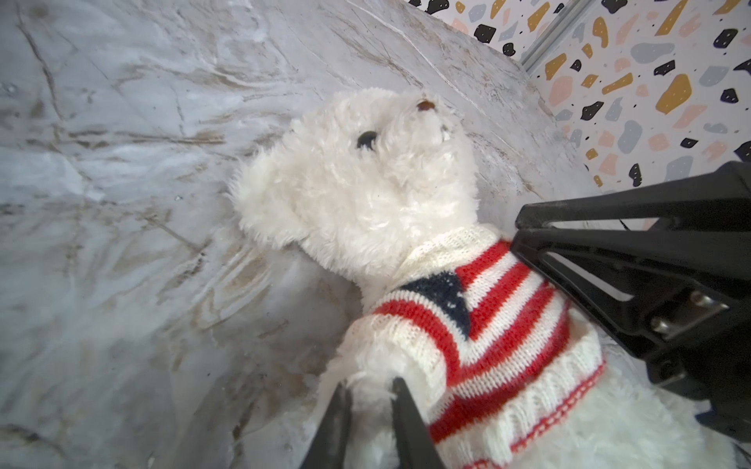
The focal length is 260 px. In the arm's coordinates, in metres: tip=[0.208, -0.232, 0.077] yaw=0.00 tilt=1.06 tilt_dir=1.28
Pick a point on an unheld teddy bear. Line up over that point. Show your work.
Unheld teddy bear: at (361, 188)
Spot straight below the gripper: (368, 399)
Gap right in the image ≈ -0.002 m
Gap up in the image ≈ 0.095 m
Image right, in the arm's axes = (cos(yaw), sin(yaw)) = (cos(0.00), sin(0.00)) = (1.000, 0.000)
Image up, in the arm's axes = (-sin(yaw), cos(yaw)) = (0.000, 1.000)
Move = gap right · image right + gap up · image up = -0.002 · (1.000, 0.000) + 0.095 · (0.000, 1.000) = (-0.002, 0.095) m
Goal = tip + move = (0.208, -0.232) + (-0.002, 0.095) = (0.206, -0.137) m
Length of the move = √((-0.002)² + 0.095²) = 0.095 m
Lined up to begin with (within 0.02 m)? 0.095 ≥ 0.02, so no
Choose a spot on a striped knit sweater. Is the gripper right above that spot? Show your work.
Striped knit sweater: at (481, 321)
Spot straight below the gripper: (368, 399)
Gap right in the image ≈ 0.051 m
Gap up in the image ≈ 0.029 m
Image right, in the arm's axes = (cos(yaw), sin(yaw)) = (cos(0.00), sin(0.00)) = (1.000, 0.000)
Image up, in the arm's axes = (-sin(yaw), cos(yaw)) = (0.000, 1.000)
Move = gap right · image right + gap up · image up = 0.051 · (1.000, 0.000) + 0.029 · (0.000, 1.000) = (0.051, 0.029) m
Goal = tip + move = (0.208, -0.232) + (0.051, 0.029) = (0.259, -0.203) m
Length of the move = √(0.051² + 0.029²) = 0.059 m
Lined up (within 0.02 m)? 0.059 ≥ 0.02, so no
